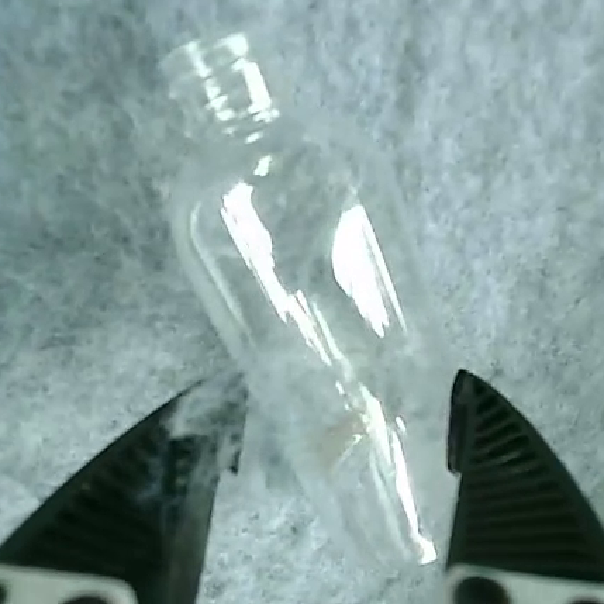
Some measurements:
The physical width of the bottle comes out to 50 mm.
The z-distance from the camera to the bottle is 131 mm.
